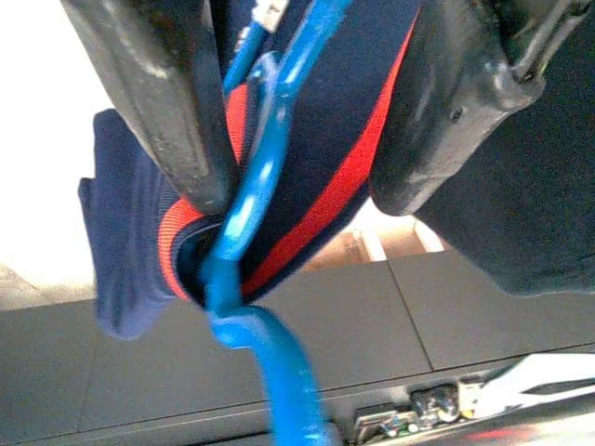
Q: Distance of point (x=181, y=234) from the lens?
A: 0.092 meters
Q: Distance of point (x=464, y=132) from the lens?
A: 0.065 meters
Q: Distance of point (x=131, y=56) from the lens?
A: 0.055 meters
Q: Distance of point (x=385, y=153) from the lens?
A: 0.087 meters
Q: Distance of point (x=573, y=382) from the lens?
A: 0.886 meters
Q: Distance of point (x=165, y=80) from the lens?
A: 0.057 meters
Q: How much distance separates the camera from point (x=400, y=153)?
A: 0.080 meters
